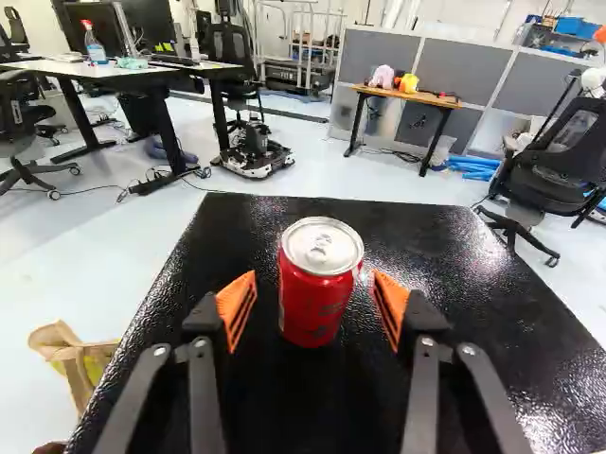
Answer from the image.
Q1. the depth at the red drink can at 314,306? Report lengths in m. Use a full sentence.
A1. The z-distance from the camera to the red drink can at 314,306 is 0.160 m.

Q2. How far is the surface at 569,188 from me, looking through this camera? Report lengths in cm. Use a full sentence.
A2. In this image, the depth of the surface at 569,188 is roughly 128.5 cm.

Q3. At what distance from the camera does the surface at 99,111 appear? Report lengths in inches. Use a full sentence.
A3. The camera is separated from the surface at 99,111 by 119.0 in.

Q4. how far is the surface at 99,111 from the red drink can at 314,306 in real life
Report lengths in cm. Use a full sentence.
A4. As the crow flies, the red drink can at 314,306 to the surface at 99,111 is 446.0 cm.

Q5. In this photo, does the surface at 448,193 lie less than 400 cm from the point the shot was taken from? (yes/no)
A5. Yes.

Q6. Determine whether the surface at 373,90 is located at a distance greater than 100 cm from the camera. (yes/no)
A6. Yes.

